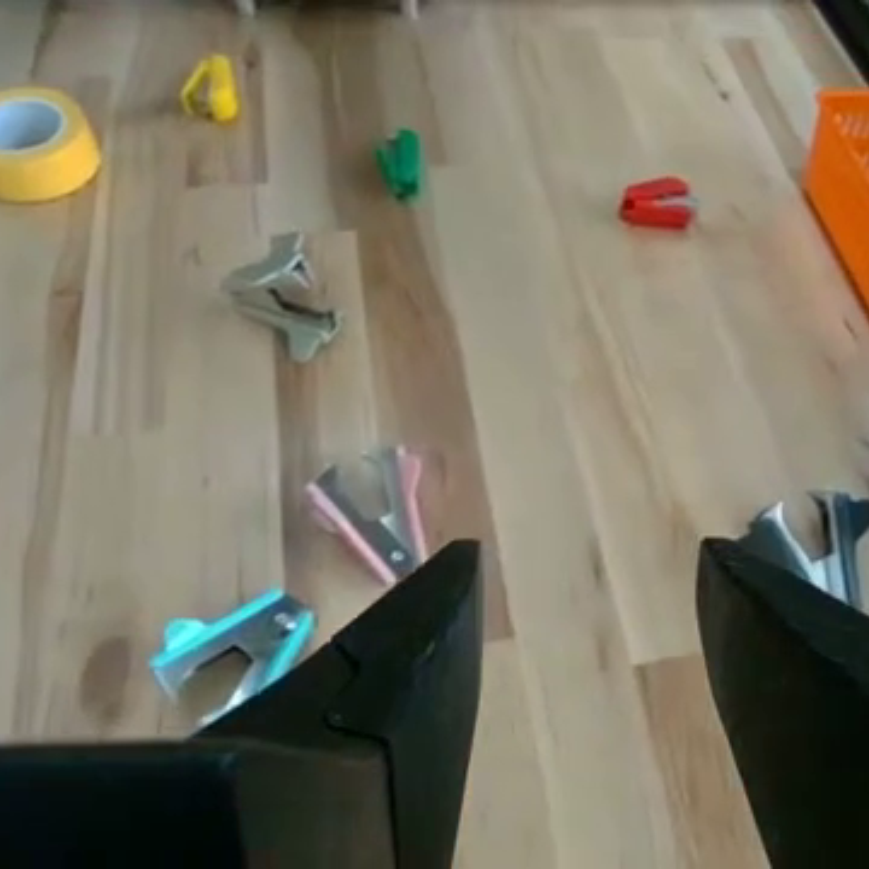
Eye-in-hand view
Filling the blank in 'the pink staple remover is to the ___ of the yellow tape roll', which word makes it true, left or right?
right
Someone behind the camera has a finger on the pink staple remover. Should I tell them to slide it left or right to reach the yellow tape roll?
left
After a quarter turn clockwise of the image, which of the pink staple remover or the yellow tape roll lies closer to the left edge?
the pink staple remover
